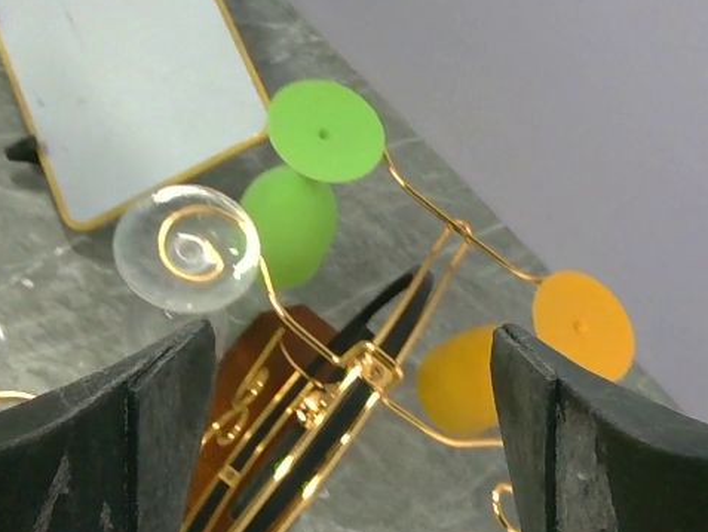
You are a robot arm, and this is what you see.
Prompt: What's the z-distance of the point at (270,254) from the camera?
Response: 444 millimeters

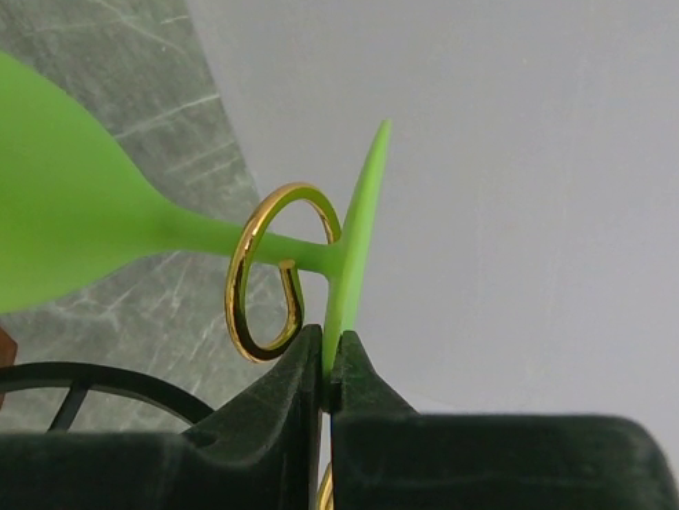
Prompt: What's the z-distance of the point at (153,168) from the camera?
Response: 427 millimeters

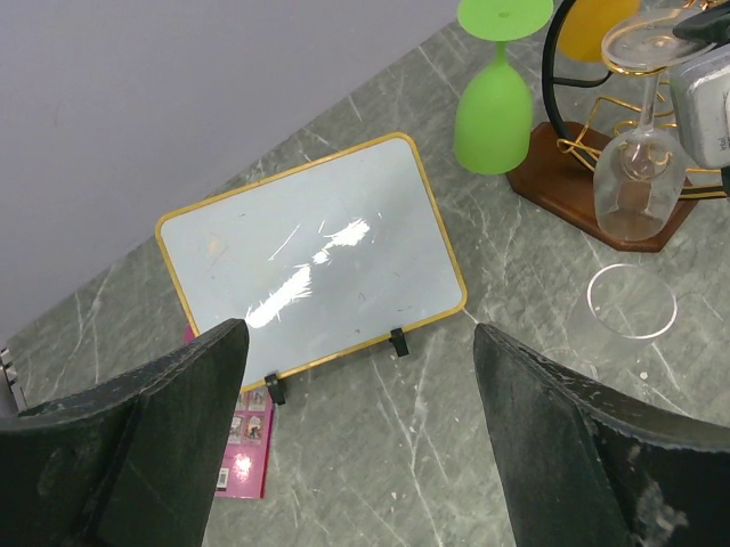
Prompt: What's the z-distance of the point at (122,324) from the camera?
Response: 602 millimeters

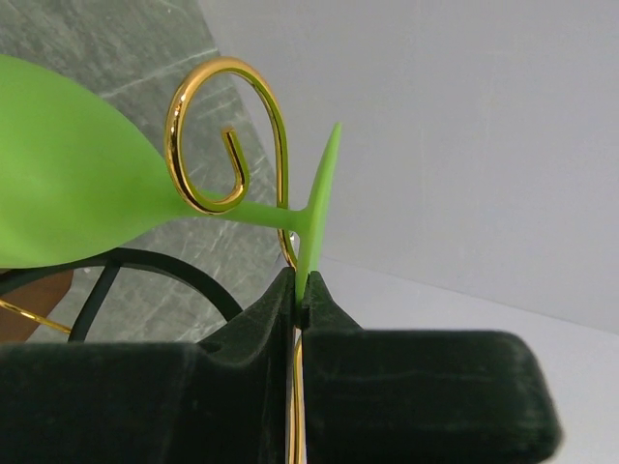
Prompt: What's the z-distance of the point at (465,219) from the camera?
Response: 470 millimeters

